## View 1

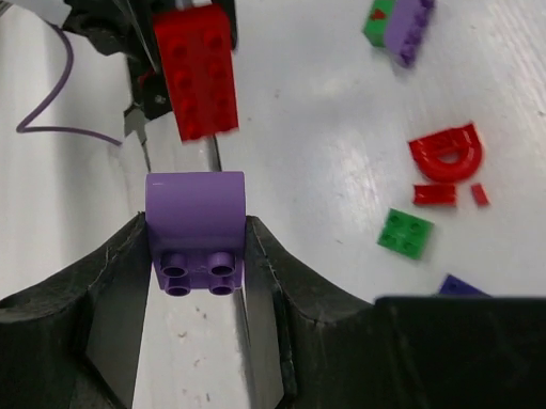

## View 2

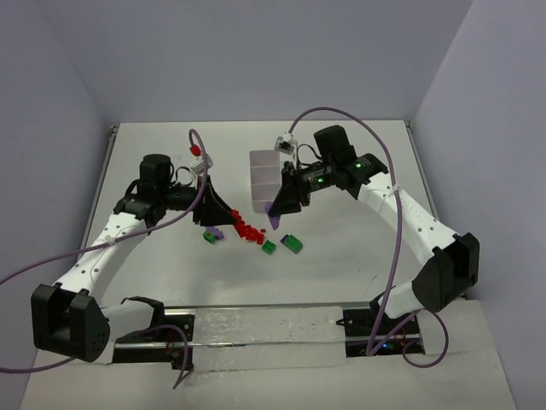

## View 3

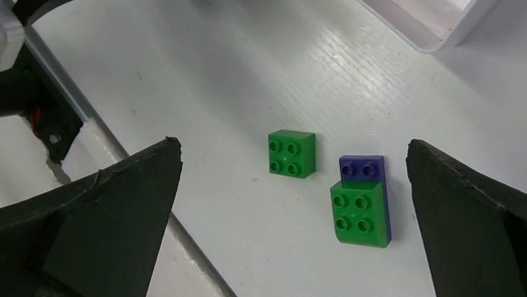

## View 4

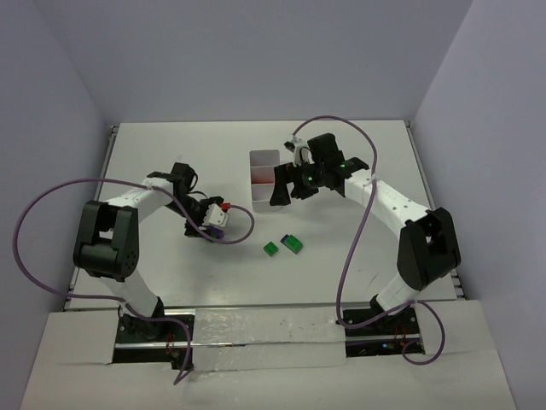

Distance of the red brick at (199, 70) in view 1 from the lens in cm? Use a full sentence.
The red brick at (199, 70) in view 1 appears at a camera distance of 19.0 cm.

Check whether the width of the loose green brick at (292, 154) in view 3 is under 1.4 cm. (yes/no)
no

